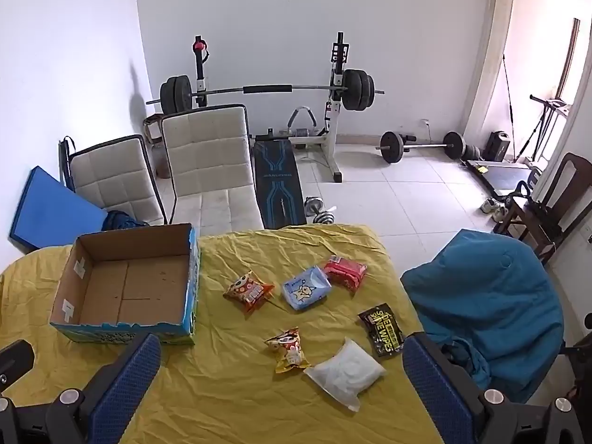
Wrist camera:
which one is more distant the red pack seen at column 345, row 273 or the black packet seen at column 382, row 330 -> the red pack
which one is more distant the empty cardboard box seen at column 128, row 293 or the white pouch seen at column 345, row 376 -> the empty cardboard box
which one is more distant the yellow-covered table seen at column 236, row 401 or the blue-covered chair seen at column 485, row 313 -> the blue-covered chair
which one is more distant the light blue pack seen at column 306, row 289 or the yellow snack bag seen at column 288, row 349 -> the light blue pack
